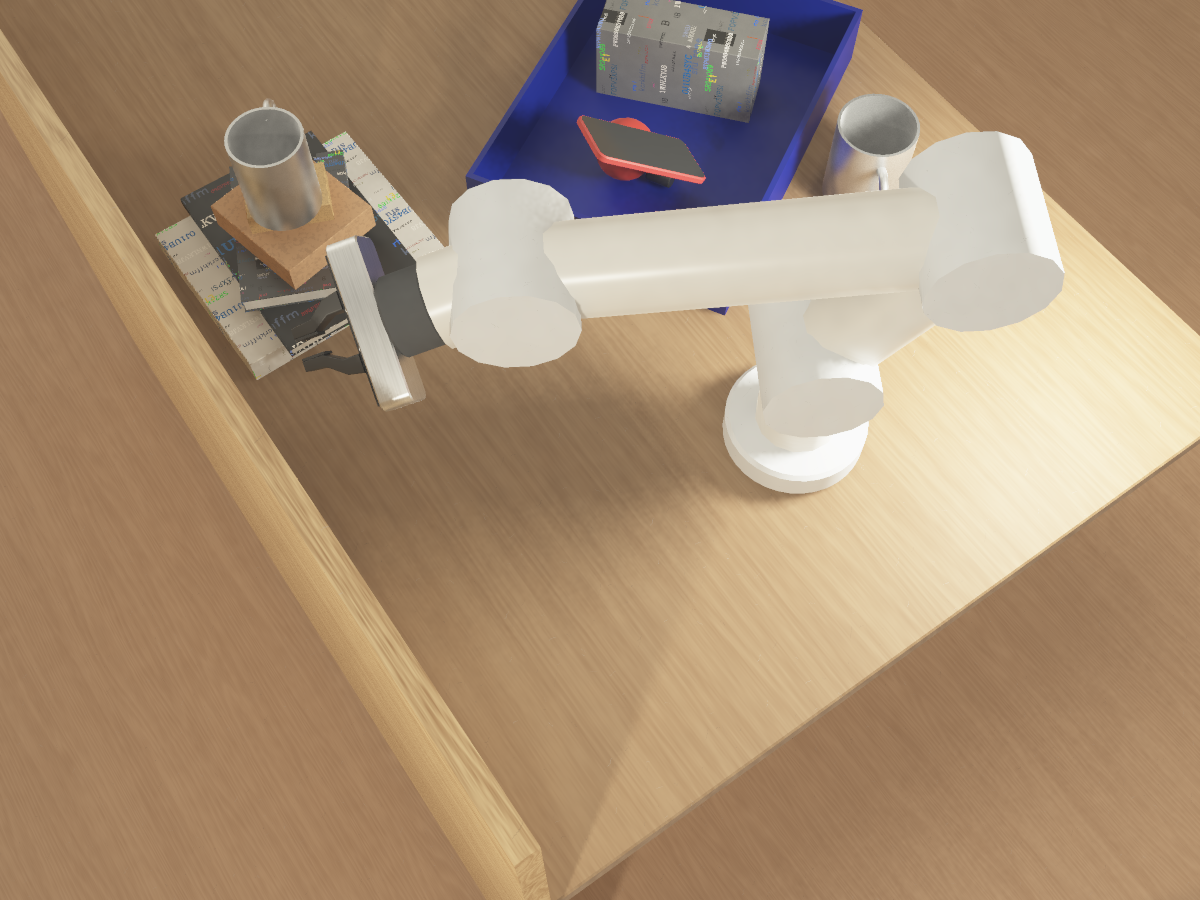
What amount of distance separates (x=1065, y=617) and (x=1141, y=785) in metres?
0.275

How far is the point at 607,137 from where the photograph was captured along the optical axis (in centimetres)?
134.8

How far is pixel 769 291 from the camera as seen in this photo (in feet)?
3.442

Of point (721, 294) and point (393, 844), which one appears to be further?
point (393, 844)

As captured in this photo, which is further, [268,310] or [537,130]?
[537,130]

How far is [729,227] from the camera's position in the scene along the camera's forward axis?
40.89 inches

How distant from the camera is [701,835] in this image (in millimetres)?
1933

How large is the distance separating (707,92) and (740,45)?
0.072m

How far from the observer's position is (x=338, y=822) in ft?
6.367

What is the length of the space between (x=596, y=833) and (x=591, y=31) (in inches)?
36.70

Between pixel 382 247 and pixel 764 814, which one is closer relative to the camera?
pixel 382 247

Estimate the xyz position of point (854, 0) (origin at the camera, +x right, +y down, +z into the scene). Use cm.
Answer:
(52.5, -92.7, 271.7)

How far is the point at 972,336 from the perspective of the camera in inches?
54.24

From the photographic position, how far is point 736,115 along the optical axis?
4.925ft

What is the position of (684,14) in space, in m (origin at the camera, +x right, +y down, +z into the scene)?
(0.093, -0.479, 1.449)

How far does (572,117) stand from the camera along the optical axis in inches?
59.49

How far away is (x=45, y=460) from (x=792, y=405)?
1.532 m
